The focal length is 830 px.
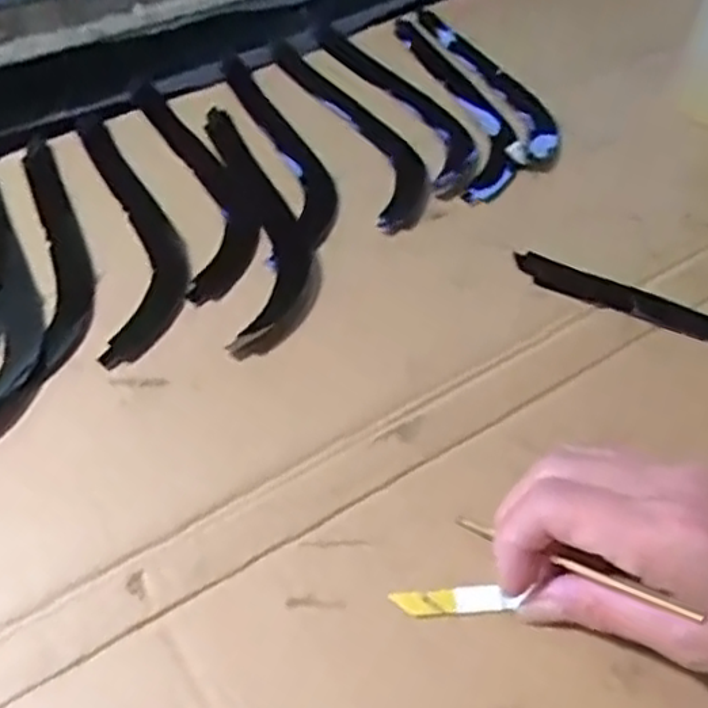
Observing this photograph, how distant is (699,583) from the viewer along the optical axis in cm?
25.1

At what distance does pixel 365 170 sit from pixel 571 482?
0.879 feet

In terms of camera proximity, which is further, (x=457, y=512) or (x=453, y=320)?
(x=453, y=320)

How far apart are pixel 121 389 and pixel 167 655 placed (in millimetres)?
128

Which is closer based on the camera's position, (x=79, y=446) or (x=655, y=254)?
(x=79, y=446)

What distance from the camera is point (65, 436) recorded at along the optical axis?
364mm

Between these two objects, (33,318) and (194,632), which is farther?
(33,318)

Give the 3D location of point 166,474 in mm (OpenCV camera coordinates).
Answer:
(-79, 51, 350)

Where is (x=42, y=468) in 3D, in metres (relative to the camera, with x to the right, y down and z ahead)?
(-0.132, 0.049, 0.354)

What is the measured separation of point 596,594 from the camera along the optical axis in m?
0.281

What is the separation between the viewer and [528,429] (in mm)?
358

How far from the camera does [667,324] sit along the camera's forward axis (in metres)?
0.404

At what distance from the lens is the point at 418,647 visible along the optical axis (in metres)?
0.303

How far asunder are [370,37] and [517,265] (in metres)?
0.254

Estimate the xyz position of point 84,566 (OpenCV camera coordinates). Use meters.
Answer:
(-0.105, 0.083, 0.325)

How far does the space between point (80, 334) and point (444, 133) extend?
25.3cm

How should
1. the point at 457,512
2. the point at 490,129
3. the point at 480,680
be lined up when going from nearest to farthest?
the point at 480,680, the point at 457,512, the point at 490,129

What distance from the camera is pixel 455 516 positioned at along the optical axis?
1.086ft

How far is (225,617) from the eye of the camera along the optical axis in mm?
310

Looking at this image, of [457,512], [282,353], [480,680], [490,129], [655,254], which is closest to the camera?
[480,680]

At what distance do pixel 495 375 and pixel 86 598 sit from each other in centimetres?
19.8

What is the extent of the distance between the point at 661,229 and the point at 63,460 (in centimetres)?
32.7

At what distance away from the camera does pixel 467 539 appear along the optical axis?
323mm
